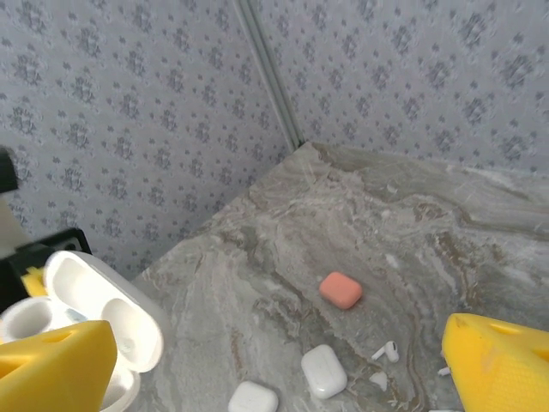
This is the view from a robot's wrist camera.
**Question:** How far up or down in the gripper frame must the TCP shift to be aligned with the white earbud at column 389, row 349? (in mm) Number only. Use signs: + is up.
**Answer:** -248

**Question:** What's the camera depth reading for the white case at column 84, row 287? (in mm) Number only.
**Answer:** 126

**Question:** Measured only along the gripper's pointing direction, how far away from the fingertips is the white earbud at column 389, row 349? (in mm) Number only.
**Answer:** 212

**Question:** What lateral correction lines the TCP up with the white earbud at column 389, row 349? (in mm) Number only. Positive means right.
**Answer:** 134

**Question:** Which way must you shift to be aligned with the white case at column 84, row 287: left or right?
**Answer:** left

